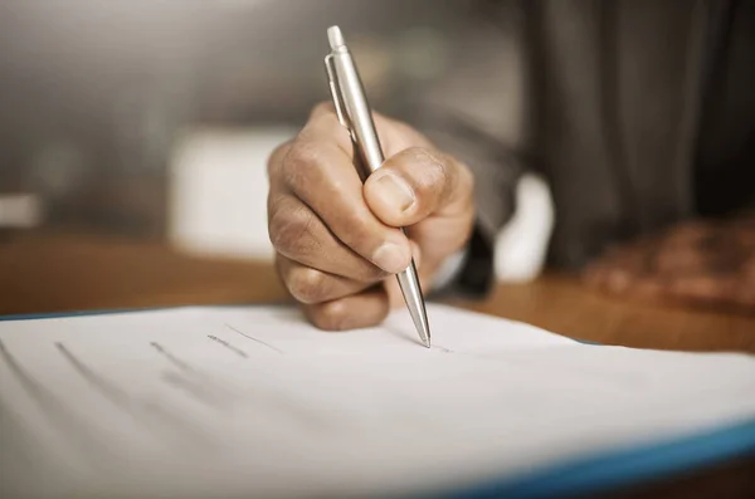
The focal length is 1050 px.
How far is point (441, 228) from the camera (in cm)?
47.1
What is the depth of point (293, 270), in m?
0.420
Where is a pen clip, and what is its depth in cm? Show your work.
Location: (336, 91)
Edges: (327, 54), (349, 133)
Size in pixels = sqrt((349 - 327)^2 + (133 - 54)^2) = 82 px
Physical size: about 3.2 cm
Depth = focal length * physical size / size in pixels = 1050 * 3.2 / 82 = 41.0 cm
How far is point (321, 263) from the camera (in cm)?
41.1
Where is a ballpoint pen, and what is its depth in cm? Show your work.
Location: (368, 150)
Edges: (327, 29), (428, 346)
Size in pixels = sqrt((428 - 327)^2 + (346 - 29)^2) = 333 px
Physical size: about 12.8 cm
Depth = focal length * physical size / size in pixels = 1050 * 12.8 / 333 = 40.4 cm
